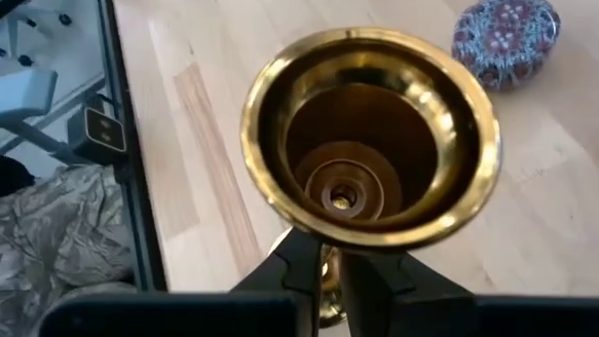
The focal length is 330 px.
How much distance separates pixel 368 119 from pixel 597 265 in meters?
0.200

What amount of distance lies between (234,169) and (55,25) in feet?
8.627

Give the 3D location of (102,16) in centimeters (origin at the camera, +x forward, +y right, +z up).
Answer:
(47.8, -28.5, 21.9)

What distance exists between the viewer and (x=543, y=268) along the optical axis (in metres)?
0.201

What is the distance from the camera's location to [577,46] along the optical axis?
0.775 ft

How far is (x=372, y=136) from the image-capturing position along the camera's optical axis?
92mm

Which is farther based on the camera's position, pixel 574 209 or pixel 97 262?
pixel 97 262

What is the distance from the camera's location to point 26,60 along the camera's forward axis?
2163 mm

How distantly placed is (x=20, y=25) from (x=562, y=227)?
127.03 inches

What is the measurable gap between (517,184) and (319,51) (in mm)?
207

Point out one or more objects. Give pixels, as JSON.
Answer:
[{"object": "thin stem", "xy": [329, 293]}]

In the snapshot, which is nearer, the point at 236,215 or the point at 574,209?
the point at 574,209

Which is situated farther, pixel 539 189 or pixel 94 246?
pixel 94 246

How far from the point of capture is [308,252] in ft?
0.245

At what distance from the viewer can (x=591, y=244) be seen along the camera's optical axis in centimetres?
19.6

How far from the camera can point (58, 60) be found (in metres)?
2.043

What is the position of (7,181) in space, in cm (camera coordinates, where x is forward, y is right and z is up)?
(62.2, -55.0, -2.4)

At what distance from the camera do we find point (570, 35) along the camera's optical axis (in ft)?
0.789
